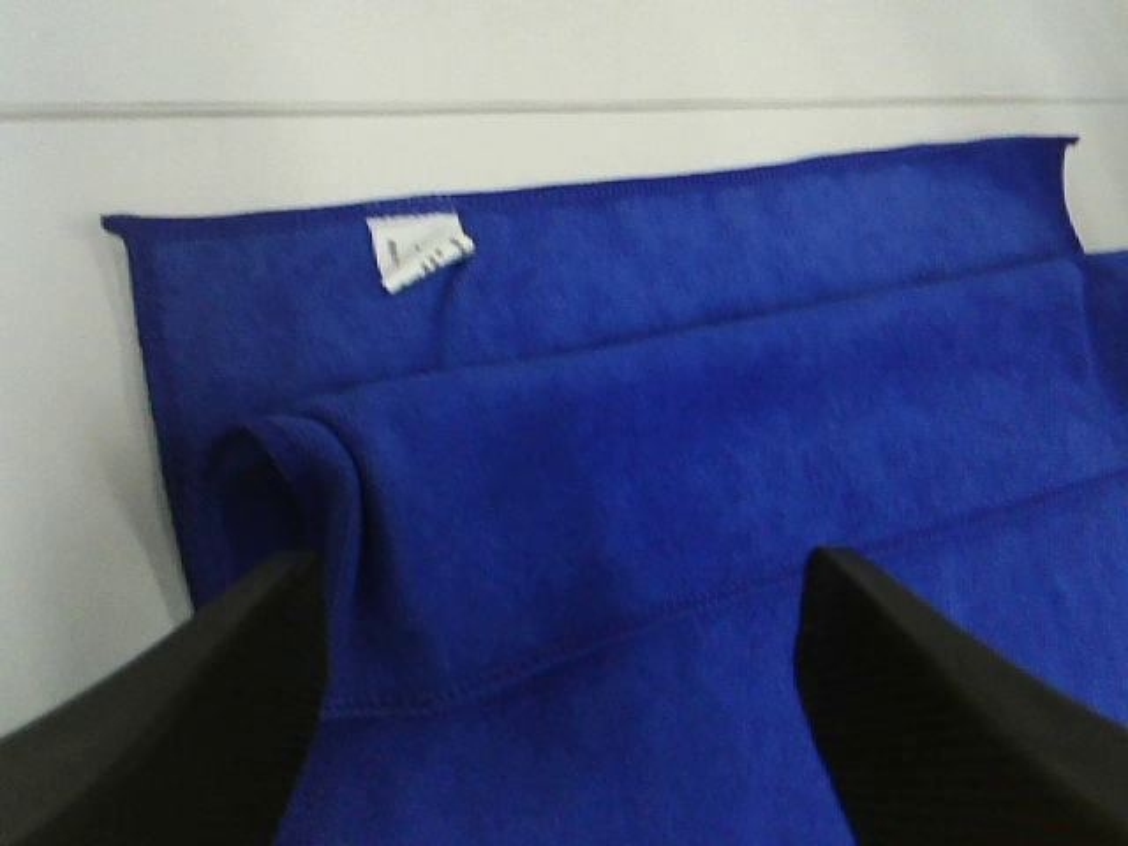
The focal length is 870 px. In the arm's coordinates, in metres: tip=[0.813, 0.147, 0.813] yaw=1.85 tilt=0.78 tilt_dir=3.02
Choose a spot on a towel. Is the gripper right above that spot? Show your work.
Towel: at (704, 478)
Where the gripper would land: (409, 642)
Offset right in the picture ~ 0.081 m
Offset up in the picture ~ 0.046 m
Picture right, in the arm's axes = (cos(yaw), sin(yaw)) = (cos(1.85), sin(1.85)) = (-0.276, 0.961)
Picture up, in the arm's axes = (-sin(yaw), cos(yaw)) = (-0.961, -0.276)
Move = offset right * picture right + offset up * picture up = 0.081 * (-0.276, 0.961) + 0.046 * (-0.961, -0.276) = (-0.067, 0.065) m
Target = tip + move = (0.813, 0.147) + (-0.067, 0.065) = (0.746, 0.212) m
Distance to move = sqrt((-0.067)**2 + 0.065**2) = 0.093 m
Lined up (within 0.02 m)? 0.093 >= 0.02, so no
